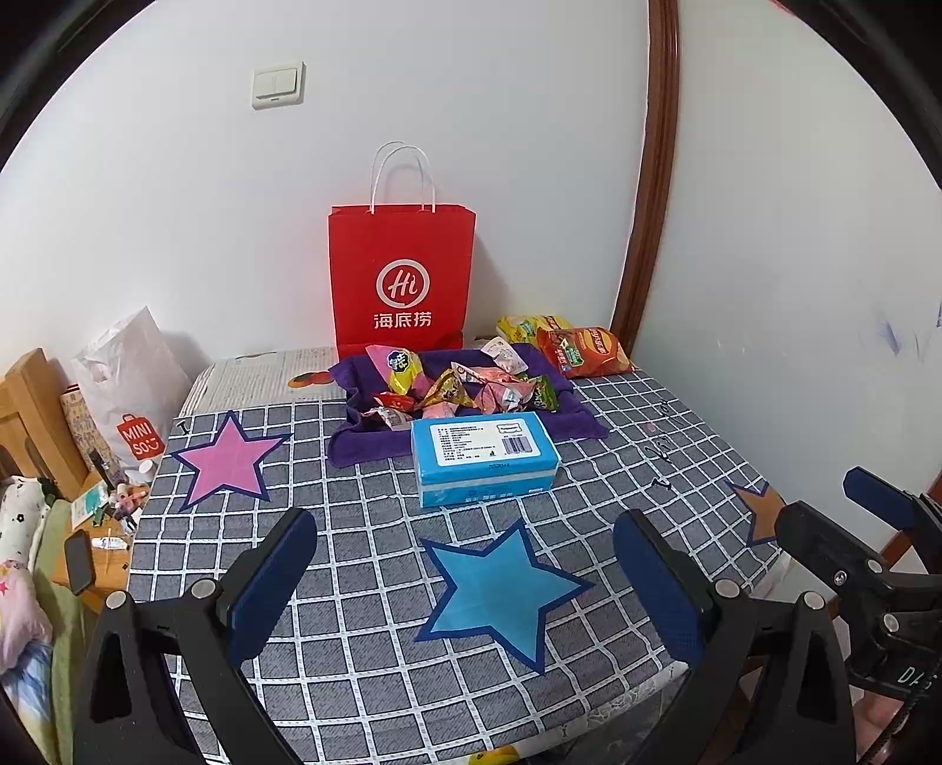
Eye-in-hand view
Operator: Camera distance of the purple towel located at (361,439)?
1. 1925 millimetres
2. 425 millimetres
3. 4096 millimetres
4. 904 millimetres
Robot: 2. 425 millimetres
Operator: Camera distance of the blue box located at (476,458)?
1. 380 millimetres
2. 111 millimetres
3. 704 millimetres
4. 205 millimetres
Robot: 1. 380 millimetres
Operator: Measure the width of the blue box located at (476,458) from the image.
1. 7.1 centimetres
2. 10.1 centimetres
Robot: 2. 10.1 centimetres
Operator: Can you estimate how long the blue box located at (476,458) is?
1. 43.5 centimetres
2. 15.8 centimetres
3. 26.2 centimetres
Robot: 2. 15.8 centimetres
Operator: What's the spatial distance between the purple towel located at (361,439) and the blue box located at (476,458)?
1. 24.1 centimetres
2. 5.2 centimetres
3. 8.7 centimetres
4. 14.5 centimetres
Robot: 4. 14.5 centimetres
